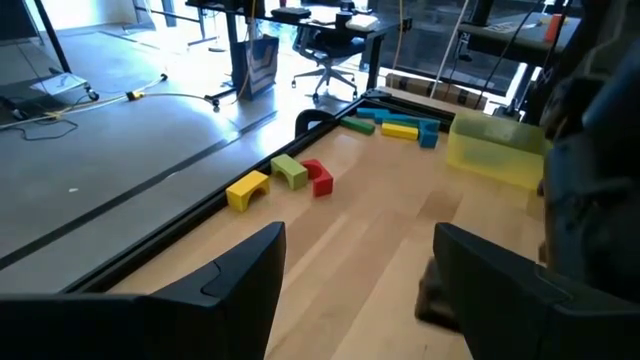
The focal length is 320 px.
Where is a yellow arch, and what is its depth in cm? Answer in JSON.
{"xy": [246, 190], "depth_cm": 45.7}
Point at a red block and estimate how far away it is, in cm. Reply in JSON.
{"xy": [319, 177], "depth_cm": 49.8}
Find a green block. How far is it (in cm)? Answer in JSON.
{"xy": [290, 171], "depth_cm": 50.6}
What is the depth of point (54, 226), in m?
1.592
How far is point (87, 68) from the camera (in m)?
3.288
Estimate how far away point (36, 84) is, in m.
2.607
